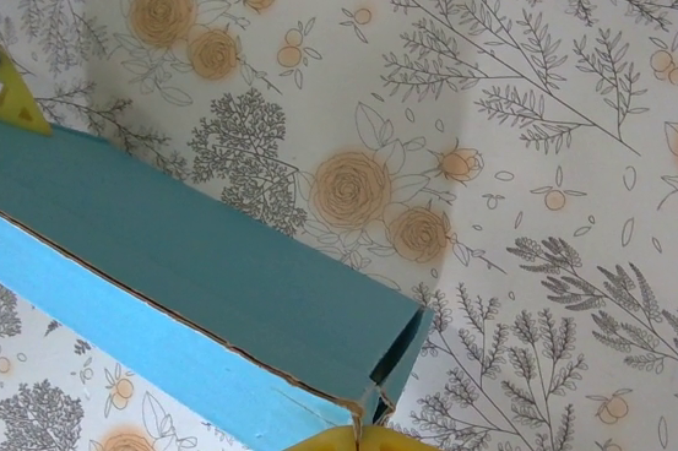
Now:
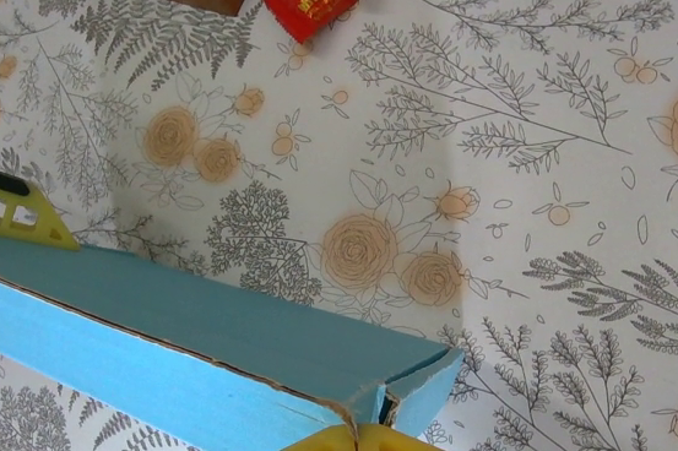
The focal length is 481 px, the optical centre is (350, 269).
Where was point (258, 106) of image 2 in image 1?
[268, 1]
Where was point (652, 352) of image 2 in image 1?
[602, 345]
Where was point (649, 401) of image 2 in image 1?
[586, 386]
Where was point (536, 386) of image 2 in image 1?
[492, 355]
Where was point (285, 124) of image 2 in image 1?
[296, 31]
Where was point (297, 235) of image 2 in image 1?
[289, 160]
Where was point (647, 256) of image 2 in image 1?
[624, 258]
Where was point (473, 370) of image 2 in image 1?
[439, 330]
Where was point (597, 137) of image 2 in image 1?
[612, 130]
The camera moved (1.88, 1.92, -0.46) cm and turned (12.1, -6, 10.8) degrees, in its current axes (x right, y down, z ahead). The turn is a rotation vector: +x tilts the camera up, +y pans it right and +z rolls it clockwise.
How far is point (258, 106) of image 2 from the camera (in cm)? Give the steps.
Same point in image 1: (268, 1)
Lens distortion: small
With the camera's turn undone = (268, 1) rotated by (-12.1, 6, -10.8) degrees = (289, 137)
Disparity in x = 289 - 258 = 31 px
Pixels from centre = 289 - 350 = -61 px
Depth = (focal length * move right - pixels from centre * move ahead) / disparity = (481 * 1.88 - (-61) * (-0.46)) / 31 = (904.28 - 28.06) / 31 = 876.22 / 31 = 28.3 cm
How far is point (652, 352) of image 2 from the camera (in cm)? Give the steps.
Same point in image 1: (602, 345)
Lens distortion: small
With the camera's turn undone = (602, 345) rotated by (-12.1, 6, -10.8) degrees = (706, 402)
Disparity in x = 706 - 652 = 54 px
Pixels from centre = 706 - 350 = 356 px
Depth = (focal length * move right - pixels from centre * move ahead) / disparity = (481 * 1.88 - 356 * (-0.46)) / 54 = (904.28 - (-163.76)) / 54 = 1068.04 / 54 = 19.8 cm
